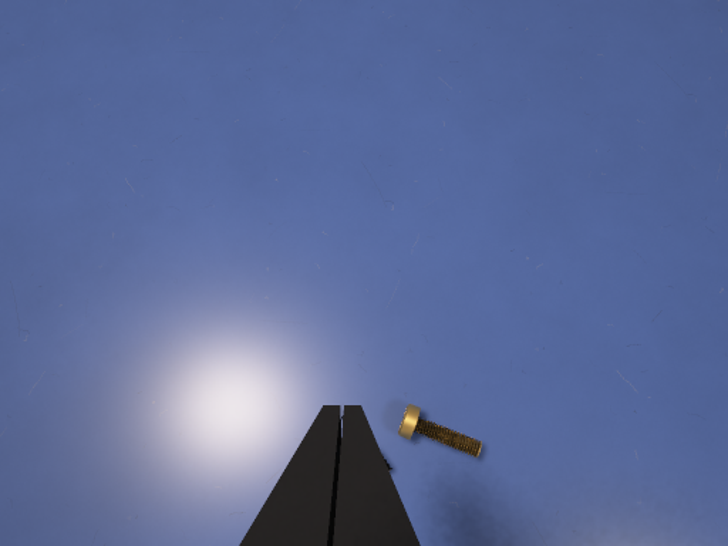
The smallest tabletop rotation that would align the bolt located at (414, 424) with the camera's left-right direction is 22 deg.
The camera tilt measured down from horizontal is 67 deg.
